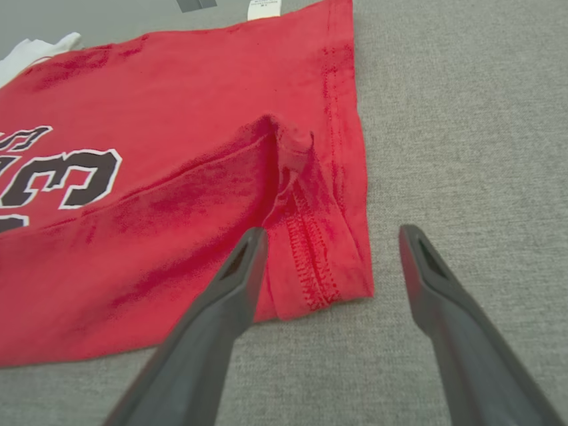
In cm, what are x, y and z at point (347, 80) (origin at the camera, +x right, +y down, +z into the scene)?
(3.8, -7.9, 19.2)

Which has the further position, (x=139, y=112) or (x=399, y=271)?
(x=139, y=112)

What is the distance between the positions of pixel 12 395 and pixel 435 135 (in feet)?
0.759

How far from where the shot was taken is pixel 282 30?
0.244 meters

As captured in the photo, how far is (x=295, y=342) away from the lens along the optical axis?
0.129 meters

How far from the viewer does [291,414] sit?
118mm

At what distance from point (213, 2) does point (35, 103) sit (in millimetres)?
469

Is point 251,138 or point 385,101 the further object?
point 385,101

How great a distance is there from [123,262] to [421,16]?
254mm

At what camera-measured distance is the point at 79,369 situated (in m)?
0.149

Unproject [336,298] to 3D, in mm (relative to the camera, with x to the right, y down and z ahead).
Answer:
(20, 33, 125)

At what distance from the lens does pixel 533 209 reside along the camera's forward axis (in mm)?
129

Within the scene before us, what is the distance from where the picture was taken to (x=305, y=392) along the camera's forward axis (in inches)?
4.72

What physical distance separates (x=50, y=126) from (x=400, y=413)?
0.945 feet

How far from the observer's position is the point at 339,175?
15.4 centimetres

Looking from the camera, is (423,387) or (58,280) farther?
(58,280)

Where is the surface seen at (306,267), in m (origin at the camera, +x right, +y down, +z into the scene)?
(0.009, 0.021, 0.129)

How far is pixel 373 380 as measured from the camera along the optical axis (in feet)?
0.379

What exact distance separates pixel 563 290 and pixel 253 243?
0.116m

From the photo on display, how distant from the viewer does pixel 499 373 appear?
58 millimetres

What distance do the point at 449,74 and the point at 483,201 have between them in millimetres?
92

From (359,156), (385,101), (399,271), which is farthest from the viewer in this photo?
(385,101)

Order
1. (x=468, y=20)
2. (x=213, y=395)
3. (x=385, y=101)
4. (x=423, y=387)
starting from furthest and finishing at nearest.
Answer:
(x=468, y=20)
(x=385, y=101)
(x=423, y=387)
(x=213, y=395)
